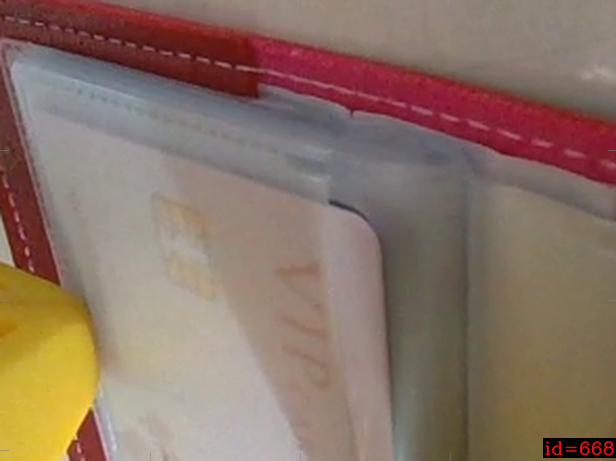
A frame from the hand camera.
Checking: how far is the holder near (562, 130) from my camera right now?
6.2 cm
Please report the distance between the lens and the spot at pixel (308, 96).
7.9 cm
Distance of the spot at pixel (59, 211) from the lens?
11.1 cm
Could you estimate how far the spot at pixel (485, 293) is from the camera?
7.3 cm
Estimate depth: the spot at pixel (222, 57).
8.4 cm
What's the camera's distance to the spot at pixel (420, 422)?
8.0 cm
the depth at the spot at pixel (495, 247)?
7.1 cm
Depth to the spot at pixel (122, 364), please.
11.7 cm
